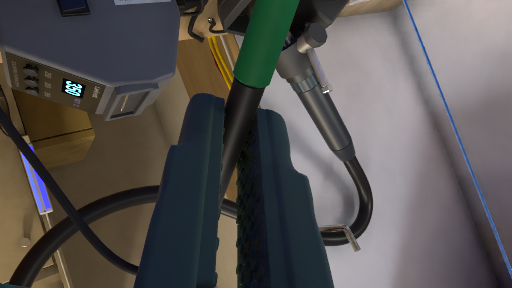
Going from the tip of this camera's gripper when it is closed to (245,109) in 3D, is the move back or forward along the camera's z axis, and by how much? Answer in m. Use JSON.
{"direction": "back", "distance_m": 0.029}

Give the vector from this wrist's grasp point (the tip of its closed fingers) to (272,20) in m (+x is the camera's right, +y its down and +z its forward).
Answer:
(0.013, -0.018, -0.045)

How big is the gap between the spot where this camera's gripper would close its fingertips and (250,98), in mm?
32

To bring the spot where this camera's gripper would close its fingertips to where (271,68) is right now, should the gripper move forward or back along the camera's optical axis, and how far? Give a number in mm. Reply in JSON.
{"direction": "back", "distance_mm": 36}

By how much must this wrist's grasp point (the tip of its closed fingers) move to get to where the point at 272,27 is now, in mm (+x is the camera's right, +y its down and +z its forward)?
(13, -16, -44)

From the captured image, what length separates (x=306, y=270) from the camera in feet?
0.244

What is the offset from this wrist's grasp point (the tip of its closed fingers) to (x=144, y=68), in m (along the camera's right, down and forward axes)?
(-0.077, -0.044, 0.154)

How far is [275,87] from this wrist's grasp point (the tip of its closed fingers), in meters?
0.408

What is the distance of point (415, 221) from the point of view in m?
0.617

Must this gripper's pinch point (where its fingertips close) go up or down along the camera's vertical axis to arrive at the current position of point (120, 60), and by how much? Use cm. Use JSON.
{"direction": "up", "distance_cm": 4.8}

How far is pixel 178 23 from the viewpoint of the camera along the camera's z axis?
0.322 meters

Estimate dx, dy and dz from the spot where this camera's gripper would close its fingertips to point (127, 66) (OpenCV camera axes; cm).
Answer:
(-8.8, -4.4, 14.8)

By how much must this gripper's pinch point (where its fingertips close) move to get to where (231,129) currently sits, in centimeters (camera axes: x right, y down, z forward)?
(0.1, 1.0, -2.5)

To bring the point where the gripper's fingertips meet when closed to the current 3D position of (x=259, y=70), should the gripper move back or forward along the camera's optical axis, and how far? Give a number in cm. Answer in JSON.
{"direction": "back", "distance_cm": 3.7}

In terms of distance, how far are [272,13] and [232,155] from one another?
47 millimetres

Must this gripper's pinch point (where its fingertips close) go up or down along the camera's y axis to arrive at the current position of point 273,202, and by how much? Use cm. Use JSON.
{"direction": "down", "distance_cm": 2.8}

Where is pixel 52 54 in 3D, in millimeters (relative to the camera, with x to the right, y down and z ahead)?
(-141, -62, 269)

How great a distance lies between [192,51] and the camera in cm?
136.1
